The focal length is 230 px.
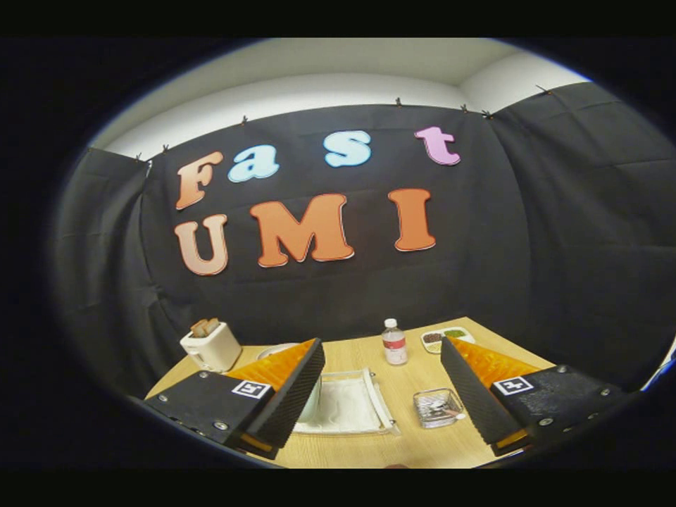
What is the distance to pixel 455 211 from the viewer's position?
0.743m

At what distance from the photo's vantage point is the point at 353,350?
2.246ft

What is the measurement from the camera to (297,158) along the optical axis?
73.8 centimetres

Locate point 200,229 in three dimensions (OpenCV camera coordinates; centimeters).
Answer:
(-56.4, -10.5, 73.7)

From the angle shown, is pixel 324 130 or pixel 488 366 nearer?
pixel 488 366

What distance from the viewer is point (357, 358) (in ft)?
2.067

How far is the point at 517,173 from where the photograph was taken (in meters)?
0.655

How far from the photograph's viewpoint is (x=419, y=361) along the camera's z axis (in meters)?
0.567

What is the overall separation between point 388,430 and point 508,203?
91.8 centimetres

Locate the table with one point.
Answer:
(404, 444)

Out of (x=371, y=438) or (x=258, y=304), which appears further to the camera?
(x=258, y=304)

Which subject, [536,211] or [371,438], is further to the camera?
[536,211]

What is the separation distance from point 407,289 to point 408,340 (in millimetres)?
181

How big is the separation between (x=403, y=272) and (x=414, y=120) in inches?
24.83

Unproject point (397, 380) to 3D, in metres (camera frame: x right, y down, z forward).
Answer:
(0.149, 0.334, 0.494)

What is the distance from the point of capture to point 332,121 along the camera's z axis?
73.5cm

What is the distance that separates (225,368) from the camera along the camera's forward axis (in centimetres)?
57.1

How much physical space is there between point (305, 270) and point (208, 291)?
0.424 meters
